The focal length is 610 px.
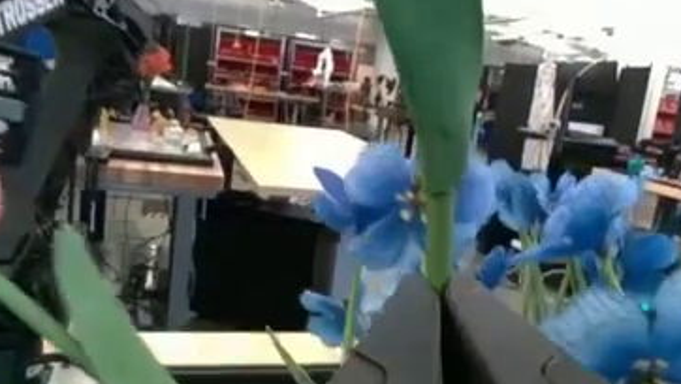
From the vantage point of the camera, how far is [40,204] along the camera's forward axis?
19.38 inches

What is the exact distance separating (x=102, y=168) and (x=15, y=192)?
1233 millimetres

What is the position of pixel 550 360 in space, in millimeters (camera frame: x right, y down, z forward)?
(25, 20, 71)

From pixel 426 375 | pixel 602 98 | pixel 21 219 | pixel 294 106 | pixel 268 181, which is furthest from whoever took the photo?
pixel 294 106

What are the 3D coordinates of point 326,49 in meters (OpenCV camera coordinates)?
(-0.109, -1.182, 5.128)

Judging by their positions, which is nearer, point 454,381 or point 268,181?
point 454,381

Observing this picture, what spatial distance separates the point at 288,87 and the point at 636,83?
8.914 feet

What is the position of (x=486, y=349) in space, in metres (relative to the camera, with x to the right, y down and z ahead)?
(0.018, 0.019, 0.074)

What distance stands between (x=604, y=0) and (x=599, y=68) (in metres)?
1.307

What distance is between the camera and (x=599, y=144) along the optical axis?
3606 mm

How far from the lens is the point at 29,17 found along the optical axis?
17.77 inches

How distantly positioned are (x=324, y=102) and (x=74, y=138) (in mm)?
4735

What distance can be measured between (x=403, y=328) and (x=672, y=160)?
12.537 feet

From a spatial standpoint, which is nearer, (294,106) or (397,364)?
(397,364)

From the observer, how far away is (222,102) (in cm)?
517.9

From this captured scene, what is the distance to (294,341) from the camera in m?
0.705

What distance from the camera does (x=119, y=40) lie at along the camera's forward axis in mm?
555

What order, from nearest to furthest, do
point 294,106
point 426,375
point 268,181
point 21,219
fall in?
point 426,375 → point 21,219 → point 268,181 → point 294,106

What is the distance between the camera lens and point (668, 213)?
3311 mm

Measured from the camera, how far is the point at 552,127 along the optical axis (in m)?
3.709

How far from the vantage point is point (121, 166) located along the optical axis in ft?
5.461

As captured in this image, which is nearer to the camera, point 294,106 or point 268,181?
point 268,181

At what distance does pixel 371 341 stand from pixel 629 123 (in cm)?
399.1
